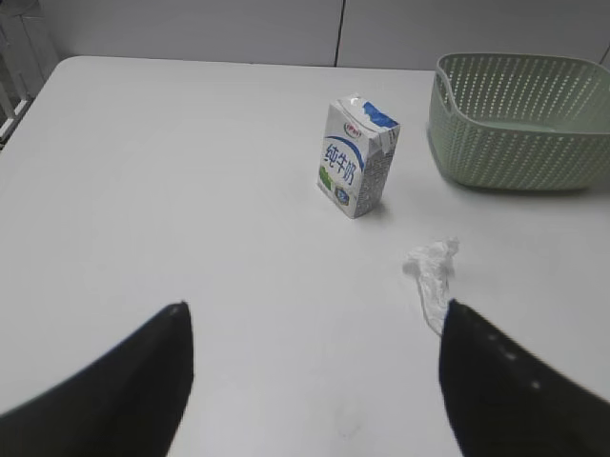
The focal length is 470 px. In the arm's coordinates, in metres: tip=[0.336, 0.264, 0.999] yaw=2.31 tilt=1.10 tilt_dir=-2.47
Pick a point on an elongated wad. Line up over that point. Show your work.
Elongated wad: pixel (434, 271)
Spot straight below the gripper: below the picture
Error right in the picture: about 0.146 m
Error up in the picture: about 0.201 m
Picture right, in the arm's axes = (cos(yaw), sin(yaw)) = (cos(2.31), sin(2.31)) = (-0.674, 0.739)
Picture up, in the arm's axes = (-sin(yaw), cos(yaw)) = (-0.739, -0.674)
Move = error right * picture right + error up * picture up = 0.146 * (-0.674, 0.739) + 0.201 * (-0.739, -0.674) = (-0.247, -0.028) m
Target = tip + move = (0.336, 0.264) + (-0.247, -0.028) = (0.089, 0.236) m
Length of the move = sqrt((-0.247)^2 + (-0.028)^2) = 0.249 m
Lined up to begin with (within 0.02 m)? 0.249 >= 0.02, so no
